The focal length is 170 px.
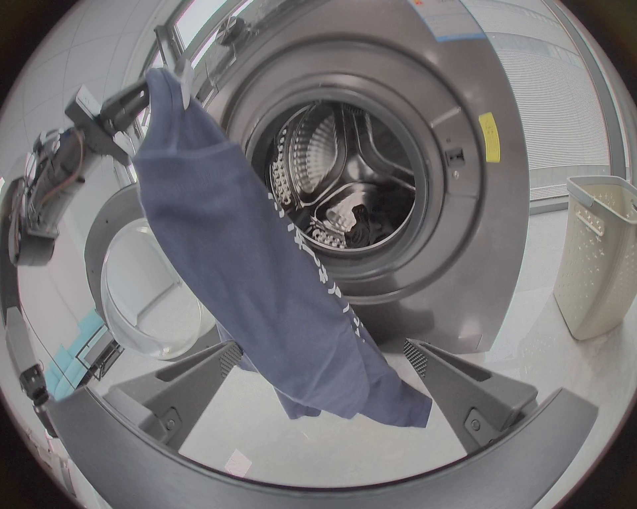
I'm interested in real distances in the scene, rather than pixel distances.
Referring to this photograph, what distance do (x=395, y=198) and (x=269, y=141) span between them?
0.340 meters

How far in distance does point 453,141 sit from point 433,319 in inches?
12.24

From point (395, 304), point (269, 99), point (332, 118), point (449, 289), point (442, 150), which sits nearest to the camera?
point (442, 150)

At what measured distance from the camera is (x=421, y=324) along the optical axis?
12.45 inches

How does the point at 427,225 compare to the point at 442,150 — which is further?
the point at 427,225

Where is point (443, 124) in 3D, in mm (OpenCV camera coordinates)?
(141, -149, 140)

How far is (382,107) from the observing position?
0.157m

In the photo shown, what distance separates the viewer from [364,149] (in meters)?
0.422

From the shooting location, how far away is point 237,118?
233mm

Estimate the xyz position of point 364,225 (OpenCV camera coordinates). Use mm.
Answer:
(108, -72, 413)

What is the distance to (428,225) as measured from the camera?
0.214 metres

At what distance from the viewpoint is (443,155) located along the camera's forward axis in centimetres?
16.0

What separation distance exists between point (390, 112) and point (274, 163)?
0.244 metres

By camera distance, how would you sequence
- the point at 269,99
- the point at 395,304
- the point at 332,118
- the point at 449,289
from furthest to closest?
the point at 332,118, the point at 395,304, the point at 449,289, the point at 269,99

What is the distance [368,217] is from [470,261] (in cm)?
25.8

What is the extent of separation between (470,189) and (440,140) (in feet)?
0.231

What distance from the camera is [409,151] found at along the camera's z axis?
0.569 ft

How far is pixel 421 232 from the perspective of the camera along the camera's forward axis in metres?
0.225

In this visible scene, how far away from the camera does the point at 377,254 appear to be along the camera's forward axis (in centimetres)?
31.6

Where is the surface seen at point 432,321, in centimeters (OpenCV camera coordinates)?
(23.1, 13.8, 30.0)

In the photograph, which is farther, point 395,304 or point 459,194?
point 395,304

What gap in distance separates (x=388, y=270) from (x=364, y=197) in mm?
295

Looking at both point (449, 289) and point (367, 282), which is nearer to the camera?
point (449, 289)
